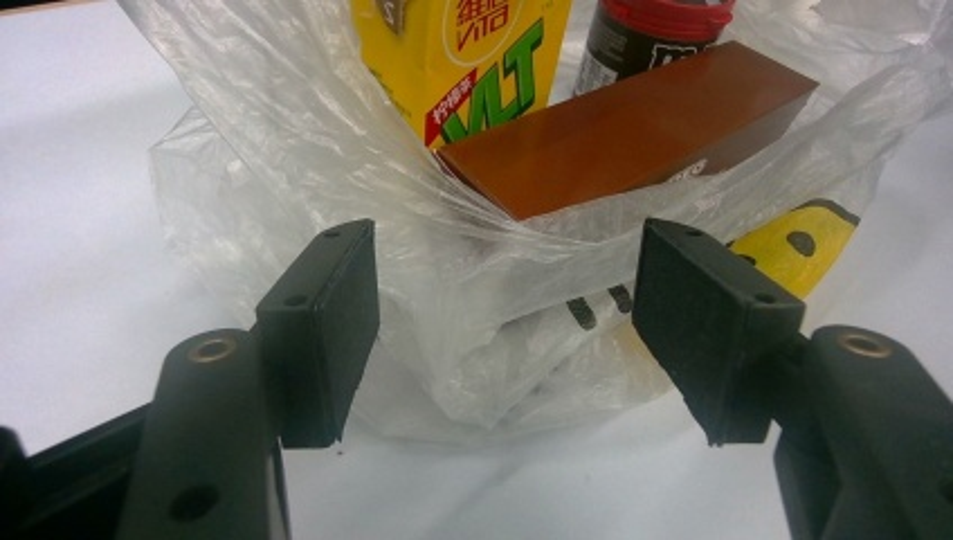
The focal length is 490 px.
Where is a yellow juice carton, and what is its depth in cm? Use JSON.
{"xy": [473, 57], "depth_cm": 15.8}
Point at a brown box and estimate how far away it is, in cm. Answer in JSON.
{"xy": [628, 124], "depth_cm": 18.3}
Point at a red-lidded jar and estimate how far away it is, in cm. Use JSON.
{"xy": [646, 34], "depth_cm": 23.1}
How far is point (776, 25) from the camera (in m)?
0.254
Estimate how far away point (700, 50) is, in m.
0.235
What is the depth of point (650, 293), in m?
0.100
